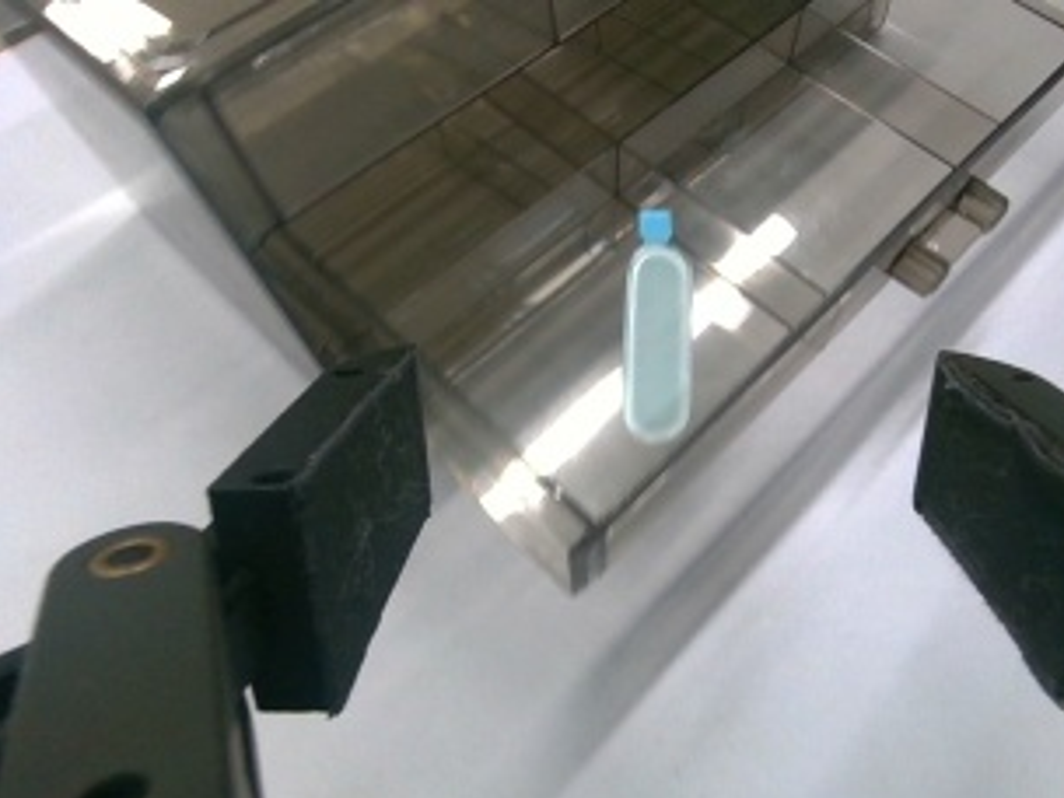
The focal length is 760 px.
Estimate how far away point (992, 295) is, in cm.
21.9
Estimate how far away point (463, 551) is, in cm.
18.7
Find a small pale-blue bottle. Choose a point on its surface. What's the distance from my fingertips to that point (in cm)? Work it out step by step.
Where the fingertips would meet: at (660, 387), depth ≈ 10.8 cm
Small pale-blue bottle: at (656, 334), depth ≈ 21.6 cm
Forward = object depth − fingertip depth = 21.6 − 10.8 = 10.8 cm
Right of the fingertips ≈ 0.4 cm
Down from the fingertips ≈ -2.0 cm
Distance = √(forward² + right² + down²) = √(10.8² + 0.4² + (-2.0)²) = 11.0 cm
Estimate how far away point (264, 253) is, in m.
0.142
